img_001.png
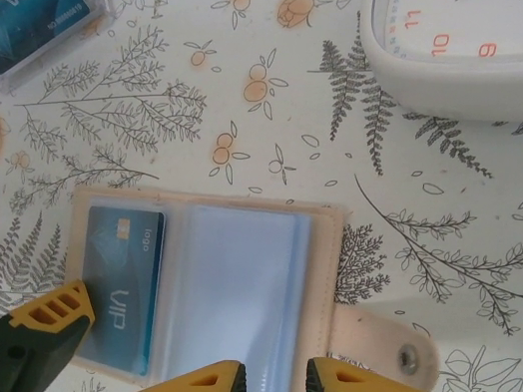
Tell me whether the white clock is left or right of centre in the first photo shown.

right

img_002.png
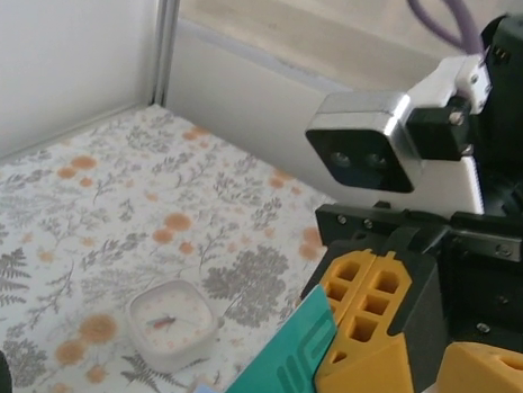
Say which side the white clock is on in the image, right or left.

left

